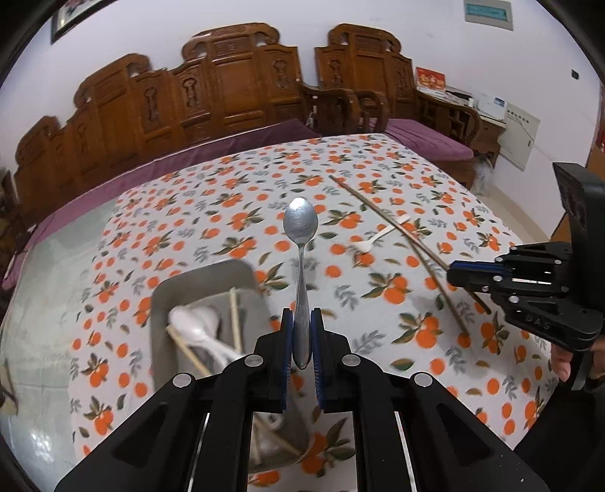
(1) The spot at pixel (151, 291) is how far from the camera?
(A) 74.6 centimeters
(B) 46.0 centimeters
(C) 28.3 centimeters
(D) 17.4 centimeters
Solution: (C) 28.3 centimeters
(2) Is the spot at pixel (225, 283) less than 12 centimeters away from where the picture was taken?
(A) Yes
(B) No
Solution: (B) No
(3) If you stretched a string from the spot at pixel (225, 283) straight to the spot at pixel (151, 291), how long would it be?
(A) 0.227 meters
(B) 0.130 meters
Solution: (B) 0.130 meters
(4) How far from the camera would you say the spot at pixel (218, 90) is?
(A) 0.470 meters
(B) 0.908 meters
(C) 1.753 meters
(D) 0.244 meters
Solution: (B) 0.908 meters
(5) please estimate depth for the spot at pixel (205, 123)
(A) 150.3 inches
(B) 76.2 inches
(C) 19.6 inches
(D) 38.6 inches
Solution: (D) 38.6 inches
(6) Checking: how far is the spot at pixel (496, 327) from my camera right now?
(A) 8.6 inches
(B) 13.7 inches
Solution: (A) 8.6 inches
